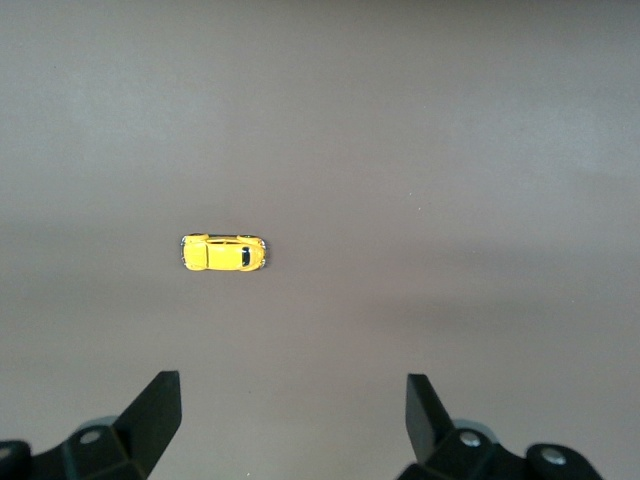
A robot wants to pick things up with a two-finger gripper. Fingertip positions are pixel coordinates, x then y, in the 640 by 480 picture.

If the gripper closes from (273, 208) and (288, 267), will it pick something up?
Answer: No

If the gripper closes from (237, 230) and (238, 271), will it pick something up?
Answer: Yes

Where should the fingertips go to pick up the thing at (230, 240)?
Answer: [[223, 228], [225, 273]]

